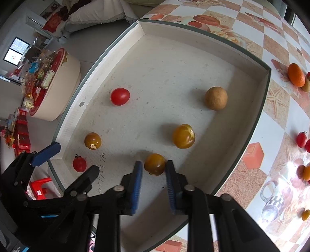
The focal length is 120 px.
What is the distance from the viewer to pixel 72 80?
0.90 meters

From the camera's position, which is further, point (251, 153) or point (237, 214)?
point (251, 153)

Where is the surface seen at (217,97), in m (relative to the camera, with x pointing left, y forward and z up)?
(-0.059, 0.105, 0.027)

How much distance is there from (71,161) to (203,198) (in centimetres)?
20.2

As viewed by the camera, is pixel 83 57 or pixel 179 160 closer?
pixel 179 160

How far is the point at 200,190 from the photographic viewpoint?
0.231 feet

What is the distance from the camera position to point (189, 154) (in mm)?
122

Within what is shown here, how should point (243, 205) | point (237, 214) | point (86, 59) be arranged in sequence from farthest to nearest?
1. point (86, 59)
2. point (243, 205)
3. point (237, 214)

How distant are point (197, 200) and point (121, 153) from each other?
4.17 inches

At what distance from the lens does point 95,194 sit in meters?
0.14

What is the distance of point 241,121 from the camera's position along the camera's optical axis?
113mm

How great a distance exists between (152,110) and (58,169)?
18.5cm

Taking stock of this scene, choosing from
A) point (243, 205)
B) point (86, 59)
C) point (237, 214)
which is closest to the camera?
point (237, 214)

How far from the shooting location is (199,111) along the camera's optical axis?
128mm

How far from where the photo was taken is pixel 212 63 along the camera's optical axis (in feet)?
0.44

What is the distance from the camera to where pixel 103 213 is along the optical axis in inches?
1.95

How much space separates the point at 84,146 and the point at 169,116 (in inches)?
5.19

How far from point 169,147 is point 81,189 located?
0.338ft

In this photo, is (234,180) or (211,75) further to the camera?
(211,75)

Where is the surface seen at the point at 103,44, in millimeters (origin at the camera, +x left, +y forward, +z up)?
(567, 1089, 915)

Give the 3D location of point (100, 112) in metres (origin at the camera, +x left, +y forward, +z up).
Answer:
(0.078, 0.166, 0.020)

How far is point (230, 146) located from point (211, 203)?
71 mm

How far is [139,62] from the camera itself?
166mm
